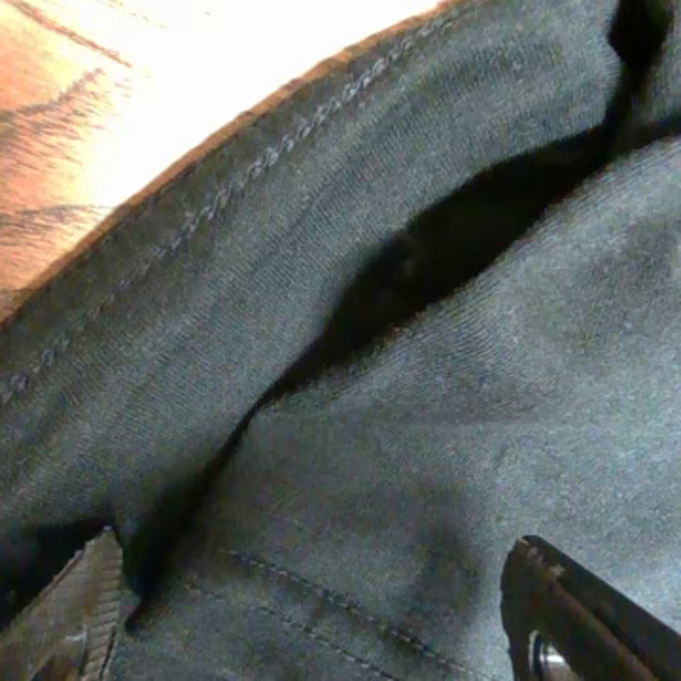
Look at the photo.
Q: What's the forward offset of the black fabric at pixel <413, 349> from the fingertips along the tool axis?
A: 0.8 inches.
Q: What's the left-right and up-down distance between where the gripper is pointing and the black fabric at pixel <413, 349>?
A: 0.7 inches to the right; 1.0 inches up.
